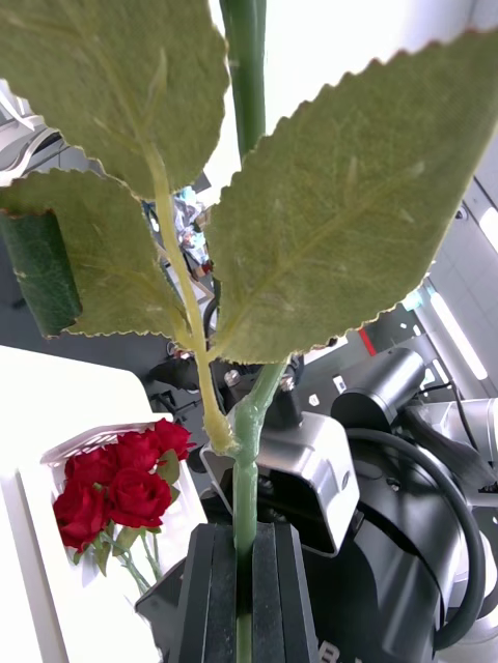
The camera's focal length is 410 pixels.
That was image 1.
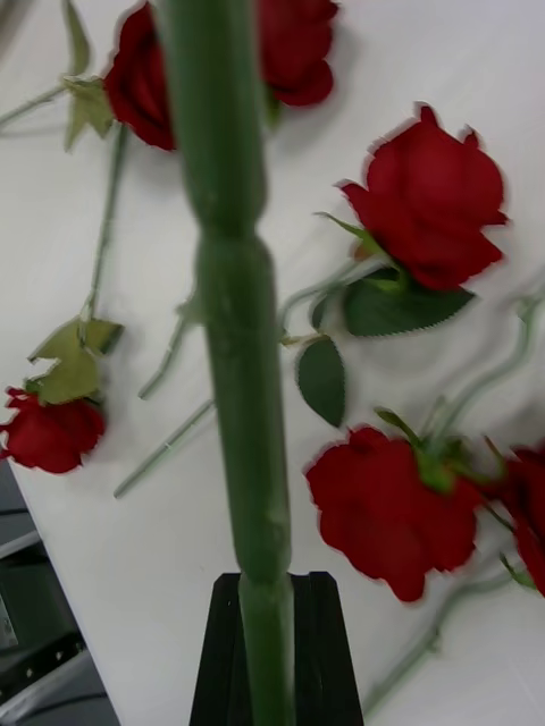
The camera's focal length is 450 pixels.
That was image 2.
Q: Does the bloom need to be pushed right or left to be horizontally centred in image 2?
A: left
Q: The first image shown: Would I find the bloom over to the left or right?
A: left
